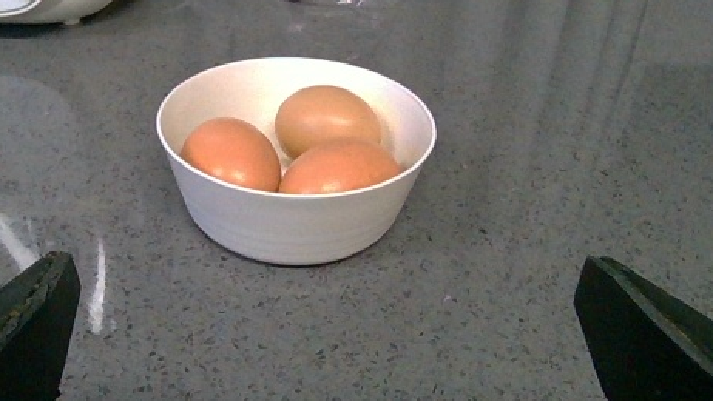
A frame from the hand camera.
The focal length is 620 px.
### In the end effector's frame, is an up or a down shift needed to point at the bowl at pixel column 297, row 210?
down

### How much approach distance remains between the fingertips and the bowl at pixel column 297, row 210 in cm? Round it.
10

